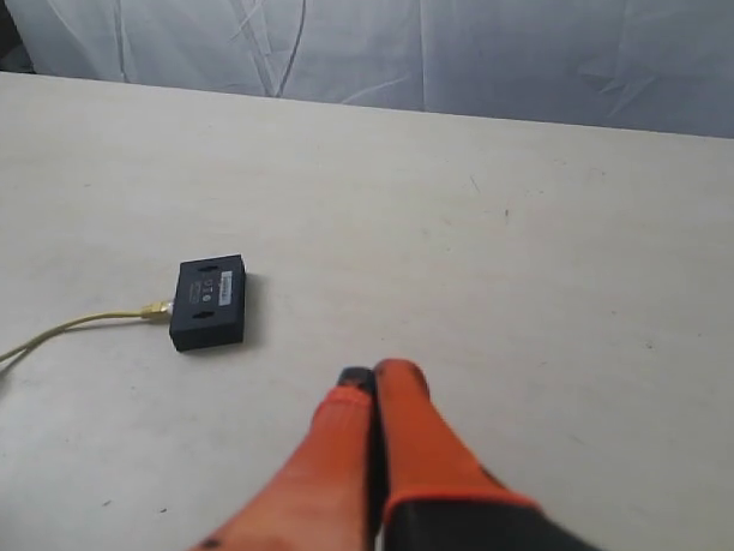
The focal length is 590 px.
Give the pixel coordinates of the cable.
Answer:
(67, 327)

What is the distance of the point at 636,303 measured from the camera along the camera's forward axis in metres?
0.472

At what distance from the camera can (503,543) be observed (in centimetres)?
6.2

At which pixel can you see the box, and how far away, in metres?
(210, 301), 0.477 metres

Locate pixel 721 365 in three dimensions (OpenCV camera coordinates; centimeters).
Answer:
(25.1, 6.3, 42.3)

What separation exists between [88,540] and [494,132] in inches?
21.35

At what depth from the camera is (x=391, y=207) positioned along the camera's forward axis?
587mm

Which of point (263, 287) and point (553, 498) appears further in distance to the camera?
point (263, 287)

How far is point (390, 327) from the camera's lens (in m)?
0.475

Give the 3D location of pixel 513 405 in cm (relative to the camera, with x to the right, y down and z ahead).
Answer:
(10.2, 9.0, 41.5)

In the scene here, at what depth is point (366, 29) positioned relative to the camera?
799 mm

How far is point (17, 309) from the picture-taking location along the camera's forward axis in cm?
52.1

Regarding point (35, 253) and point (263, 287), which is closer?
point (263, 287)

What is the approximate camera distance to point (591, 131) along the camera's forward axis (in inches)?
25.79

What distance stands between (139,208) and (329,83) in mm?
383

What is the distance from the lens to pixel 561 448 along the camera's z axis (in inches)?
15.33

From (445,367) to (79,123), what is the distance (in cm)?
60.3

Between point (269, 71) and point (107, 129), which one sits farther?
point (269, 71)

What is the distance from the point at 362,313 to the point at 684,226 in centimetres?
30.1
